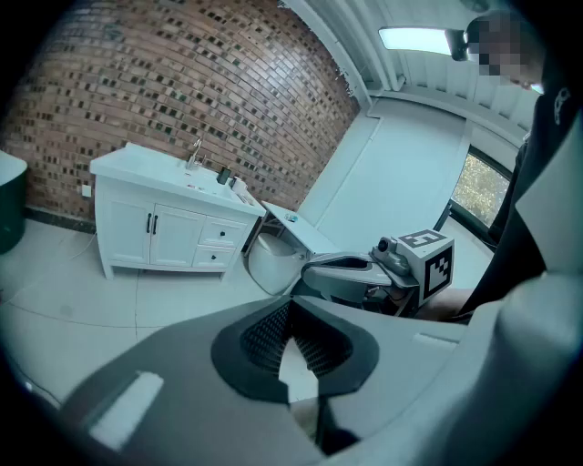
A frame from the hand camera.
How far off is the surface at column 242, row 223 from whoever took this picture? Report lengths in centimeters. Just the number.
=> 91.9
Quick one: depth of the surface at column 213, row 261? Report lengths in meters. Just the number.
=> 0.956
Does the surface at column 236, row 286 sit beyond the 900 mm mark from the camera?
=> yes
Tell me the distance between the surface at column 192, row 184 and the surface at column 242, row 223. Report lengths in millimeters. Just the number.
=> 461
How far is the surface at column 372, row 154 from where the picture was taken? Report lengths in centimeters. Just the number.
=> 125.0
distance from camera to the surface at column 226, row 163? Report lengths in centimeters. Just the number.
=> 100.4
